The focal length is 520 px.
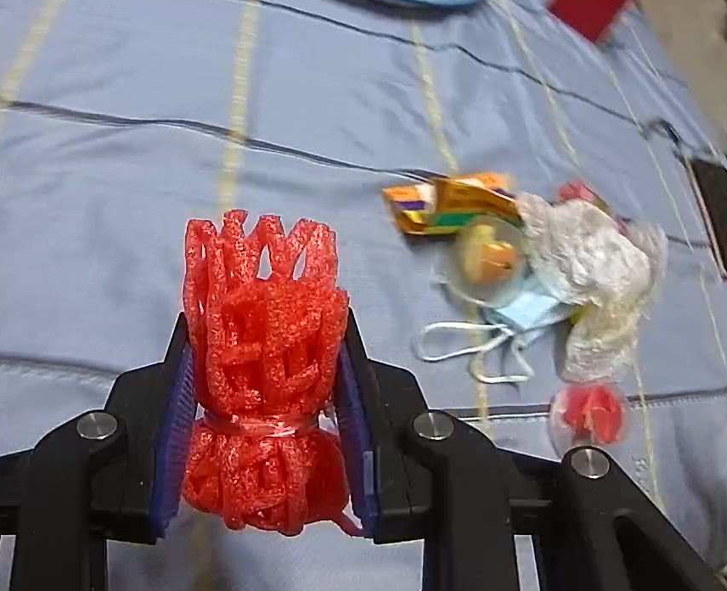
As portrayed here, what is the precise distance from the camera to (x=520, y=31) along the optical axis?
1.725 feet

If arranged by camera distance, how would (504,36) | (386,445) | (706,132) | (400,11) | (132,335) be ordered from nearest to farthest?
(386,445) → (132,335) → (400,11) → (504,36) → (706,132)

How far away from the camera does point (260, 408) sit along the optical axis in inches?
4.22

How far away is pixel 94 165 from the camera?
0.865 ft

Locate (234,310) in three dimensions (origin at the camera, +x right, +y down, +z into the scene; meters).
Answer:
(-0.026, 0.003, 0.103)

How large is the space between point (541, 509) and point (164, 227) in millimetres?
245

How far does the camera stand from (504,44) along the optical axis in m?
0.50

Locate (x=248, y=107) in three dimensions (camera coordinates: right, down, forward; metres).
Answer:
(-0.075, -0.125, 0.325)

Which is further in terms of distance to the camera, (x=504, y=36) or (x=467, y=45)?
(x=504, y=36)

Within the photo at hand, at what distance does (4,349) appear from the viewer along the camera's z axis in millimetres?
206

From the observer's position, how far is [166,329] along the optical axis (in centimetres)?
24.6

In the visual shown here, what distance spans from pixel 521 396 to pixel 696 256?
315mm

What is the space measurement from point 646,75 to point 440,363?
0.59 m

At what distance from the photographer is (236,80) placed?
33.2cm

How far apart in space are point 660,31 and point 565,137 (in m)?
1.48

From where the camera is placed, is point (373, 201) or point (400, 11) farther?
point (400, 11)

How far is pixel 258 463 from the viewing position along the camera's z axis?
104mm

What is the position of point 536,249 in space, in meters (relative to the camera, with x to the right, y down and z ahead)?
(0.109, -0.025, 0.316)

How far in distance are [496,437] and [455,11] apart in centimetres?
42.1

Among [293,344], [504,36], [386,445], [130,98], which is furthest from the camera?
[504,36]

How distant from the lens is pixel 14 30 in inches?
10.71

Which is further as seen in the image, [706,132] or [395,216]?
[706,132]

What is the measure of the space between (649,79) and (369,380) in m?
0.73
